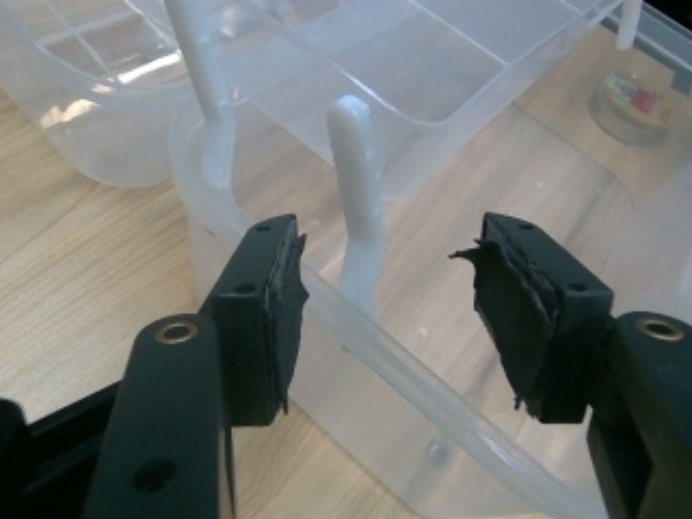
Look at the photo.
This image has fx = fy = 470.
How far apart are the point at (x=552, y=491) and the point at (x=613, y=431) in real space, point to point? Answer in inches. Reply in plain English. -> Between the point at (x=552, y=491) and the point at (x=613, y=431), the distance is 2.2 in.
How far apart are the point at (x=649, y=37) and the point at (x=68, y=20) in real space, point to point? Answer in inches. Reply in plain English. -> Between the point at (x=649, y=37) and the point at (x=68, y=20), the distance is 15.2 in.
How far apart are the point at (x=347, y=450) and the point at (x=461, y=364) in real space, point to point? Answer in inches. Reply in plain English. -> Between the point at (x=347, y=450) and the point at (x=461, y=364), the distance is 3.0 in.
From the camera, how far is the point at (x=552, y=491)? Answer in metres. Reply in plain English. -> Seen from the camera, the point at (x=552, y=491) lies at a depth of 0.118 m.
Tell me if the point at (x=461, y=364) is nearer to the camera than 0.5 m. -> Yep
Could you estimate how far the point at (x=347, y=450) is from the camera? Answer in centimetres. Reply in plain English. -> In camera coordinates, the point at (x=347, y=450) has a depth of 21.2 cm.
